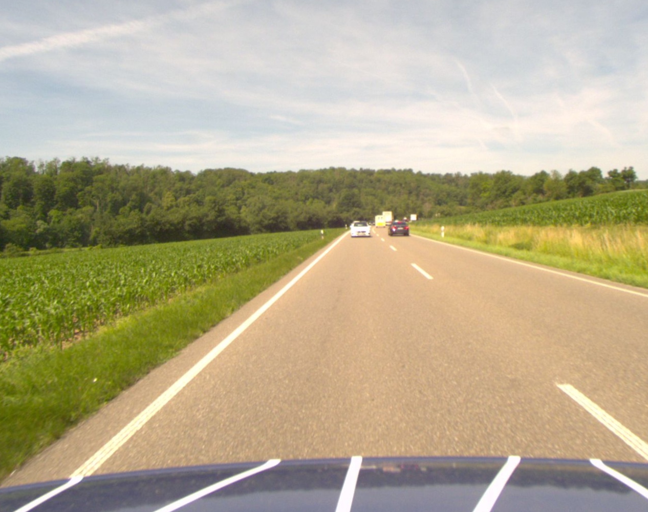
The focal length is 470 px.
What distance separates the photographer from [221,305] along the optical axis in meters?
9.16

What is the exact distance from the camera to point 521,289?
10.5 meters

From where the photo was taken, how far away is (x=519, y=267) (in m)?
14.8

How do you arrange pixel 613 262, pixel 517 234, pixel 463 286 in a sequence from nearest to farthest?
pixel 463 286 → pixel 613 262 → pixel 517 234

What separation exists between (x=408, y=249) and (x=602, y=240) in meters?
10.1

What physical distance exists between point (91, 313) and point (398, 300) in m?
6.60

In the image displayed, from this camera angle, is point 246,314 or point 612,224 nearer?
point 246,314

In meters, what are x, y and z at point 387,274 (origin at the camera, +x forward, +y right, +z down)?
(14.00, 1.99, 0.55)

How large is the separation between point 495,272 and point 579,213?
14428 mm

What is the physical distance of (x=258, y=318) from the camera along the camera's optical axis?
841 cm

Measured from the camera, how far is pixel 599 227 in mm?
19804

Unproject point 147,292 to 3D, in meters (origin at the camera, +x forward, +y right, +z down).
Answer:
(13.22, -4.72, 0.95)

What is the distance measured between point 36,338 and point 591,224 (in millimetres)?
22355

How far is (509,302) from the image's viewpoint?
29.2 feet

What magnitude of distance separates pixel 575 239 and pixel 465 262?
4340mm

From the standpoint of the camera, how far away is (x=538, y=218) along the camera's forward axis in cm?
2916

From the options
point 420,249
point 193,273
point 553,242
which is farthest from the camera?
point 420,249

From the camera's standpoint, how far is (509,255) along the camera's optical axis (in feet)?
60.2

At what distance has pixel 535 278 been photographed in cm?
1219

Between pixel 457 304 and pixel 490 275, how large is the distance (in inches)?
183

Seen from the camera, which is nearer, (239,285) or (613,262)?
(239,285)

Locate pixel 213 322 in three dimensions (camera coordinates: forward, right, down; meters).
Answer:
(7.81, -1.74, 1.07)

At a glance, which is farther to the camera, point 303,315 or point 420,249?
point 420,249
